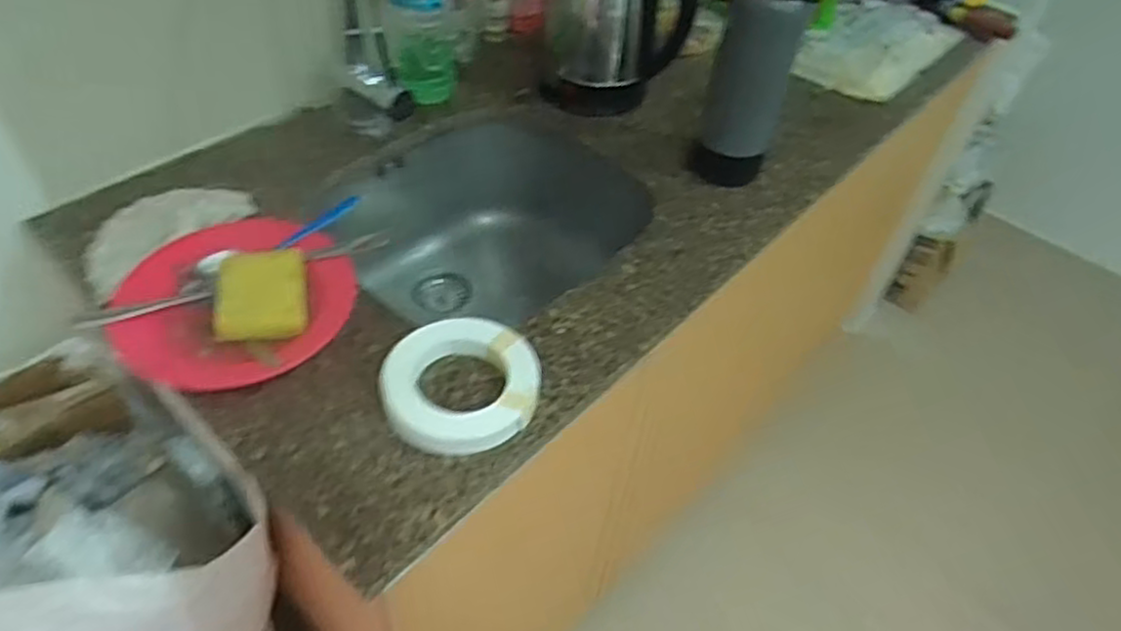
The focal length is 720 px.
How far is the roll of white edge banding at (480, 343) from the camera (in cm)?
67.6
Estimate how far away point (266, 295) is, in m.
0.69
